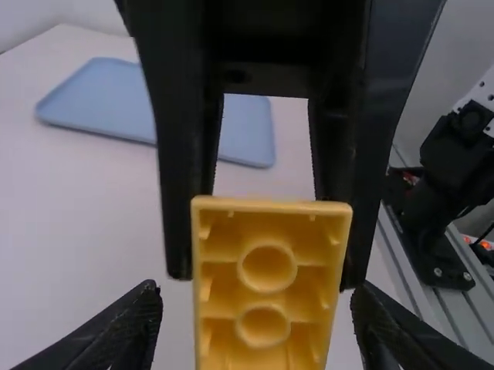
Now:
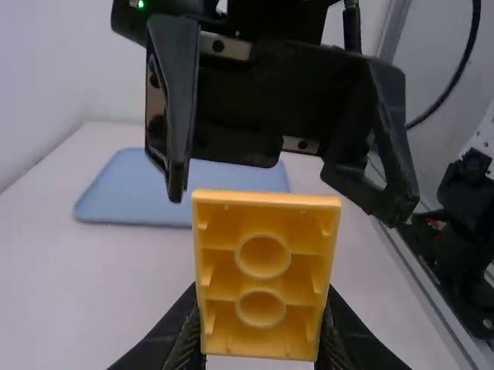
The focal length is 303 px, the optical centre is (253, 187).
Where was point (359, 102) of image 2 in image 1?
moved
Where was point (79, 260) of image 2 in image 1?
[37, 161]
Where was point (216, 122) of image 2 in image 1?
moved
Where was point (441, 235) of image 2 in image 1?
[414, 190]
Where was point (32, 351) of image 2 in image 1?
out of view
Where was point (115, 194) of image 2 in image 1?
[85, 102]
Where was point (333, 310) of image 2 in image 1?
on the gripper
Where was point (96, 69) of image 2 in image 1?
out of view
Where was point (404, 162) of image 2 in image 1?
moved
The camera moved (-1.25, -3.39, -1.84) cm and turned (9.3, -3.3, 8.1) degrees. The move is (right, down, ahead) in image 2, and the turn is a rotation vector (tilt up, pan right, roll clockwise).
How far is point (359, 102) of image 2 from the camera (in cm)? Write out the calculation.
Same point in image 1: it moved, so can't triangulate
Estimated depth: about 14.4 cm
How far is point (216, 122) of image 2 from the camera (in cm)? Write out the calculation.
Same point in image 1: it moved, so can't triangulate
Estimated depth: about 15.8 cm
